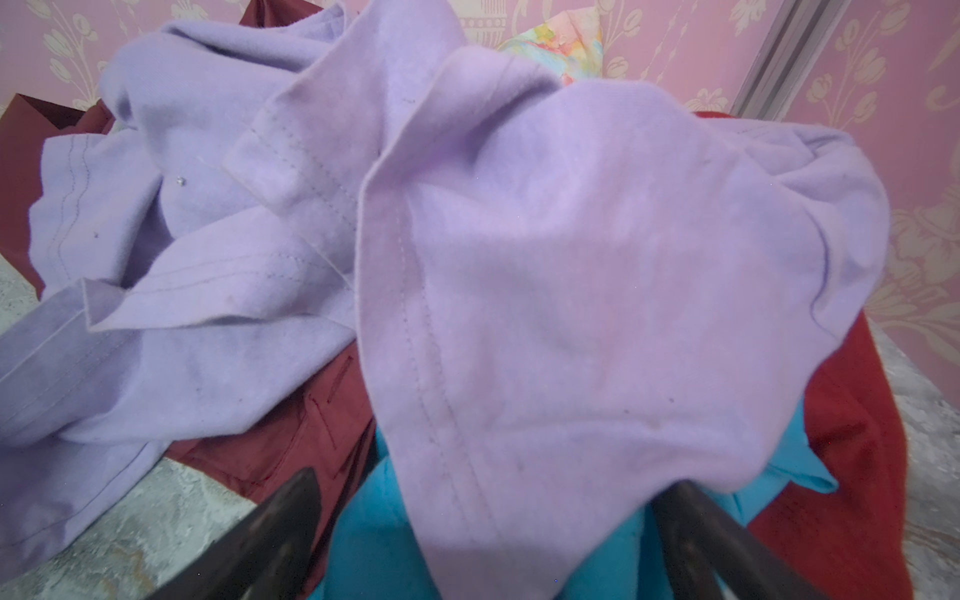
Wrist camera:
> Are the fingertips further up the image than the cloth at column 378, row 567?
yes
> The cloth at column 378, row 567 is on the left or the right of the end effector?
left
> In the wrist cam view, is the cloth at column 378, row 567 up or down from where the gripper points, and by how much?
down 13 mm
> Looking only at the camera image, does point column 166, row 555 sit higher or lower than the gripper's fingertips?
lower
